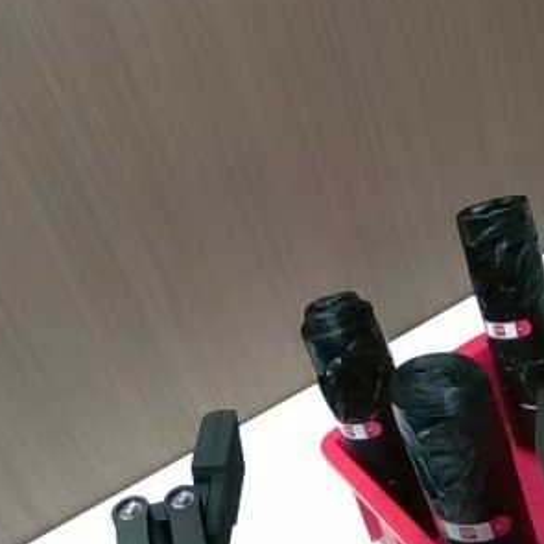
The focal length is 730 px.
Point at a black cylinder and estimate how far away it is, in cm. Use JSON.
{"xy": [443, 406], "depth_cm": 29.0}
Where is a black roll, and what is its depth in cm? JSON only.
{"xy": [349, 353], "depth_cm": 37.9}
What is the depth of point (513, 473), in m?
0.315
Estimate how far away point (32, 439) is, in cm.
52.1
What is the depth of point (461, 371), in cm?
30.1
